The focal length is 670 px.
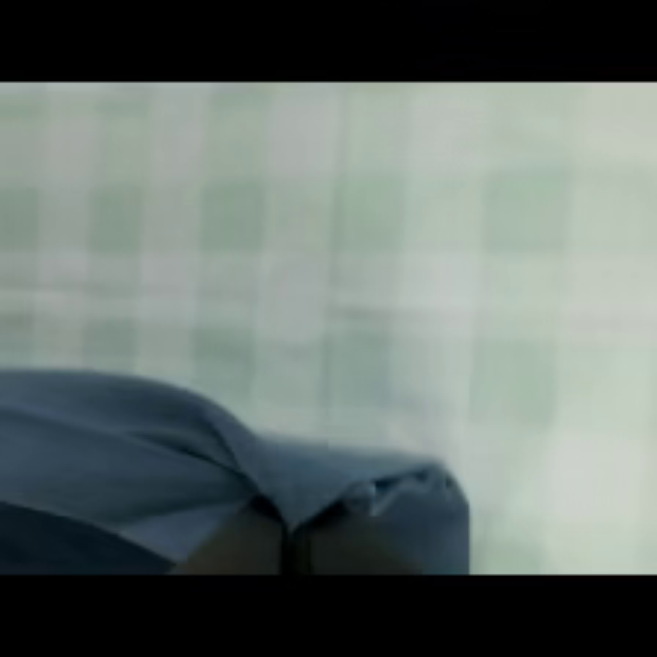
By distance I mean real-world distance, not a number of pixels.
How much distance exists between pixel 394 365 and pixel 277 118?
0.155 m

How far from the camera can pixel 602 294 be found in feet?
1.036

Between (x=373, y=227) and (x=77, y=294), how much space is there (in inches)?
7.75

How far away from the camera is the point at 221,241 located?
393 millimetres

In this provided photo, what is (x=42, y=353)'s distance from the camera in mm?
442

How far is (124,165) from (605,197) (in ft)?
0.897

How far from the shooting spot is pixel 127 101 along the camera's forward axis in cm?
41.7

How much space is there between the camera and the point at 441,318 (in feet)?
1.140

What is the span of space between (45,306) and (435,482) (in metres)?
0.272

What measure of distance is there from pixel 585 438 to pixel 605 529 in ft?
0.141

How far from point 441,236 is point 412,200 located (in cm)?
2.5

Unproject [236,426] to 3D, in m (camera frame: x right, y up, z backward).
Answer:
(-0.028, -0.036, -0.389)

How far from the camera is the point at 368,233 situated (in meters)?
0.359

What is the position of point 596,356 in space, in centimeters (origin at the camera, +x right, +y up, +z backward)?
(14.6, 0.4, -31.6)

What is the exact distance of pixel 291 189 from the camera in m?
0.376

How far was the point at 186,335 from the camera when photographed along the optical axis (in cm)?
40.2

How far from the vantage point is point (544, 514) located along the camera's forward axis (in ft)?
1.067

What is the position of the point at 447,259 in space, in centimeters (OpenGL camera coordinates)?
(8.3, 5.4, -34.3)
